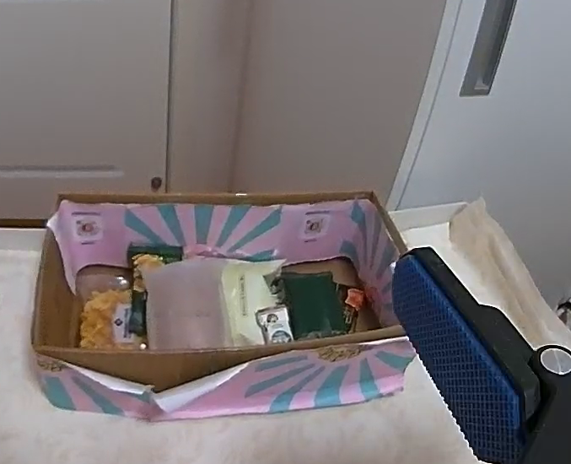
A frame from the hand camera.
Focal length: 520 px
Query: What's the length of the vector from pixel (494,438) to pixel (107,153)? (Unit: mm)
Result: About 1437mm apart.
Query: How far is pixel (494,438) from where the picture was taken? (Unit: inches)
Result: Maybe 3.2in.
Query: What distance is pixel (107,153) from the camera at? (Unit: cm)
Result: Estimated at 139.1cm.
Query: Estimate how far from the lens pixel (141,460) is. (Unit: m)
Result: Approximately 0.388m.
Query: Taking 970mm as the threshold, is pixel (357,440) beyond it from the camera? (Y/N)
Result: N
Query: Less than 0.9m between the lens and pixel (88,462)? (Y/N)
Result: Y
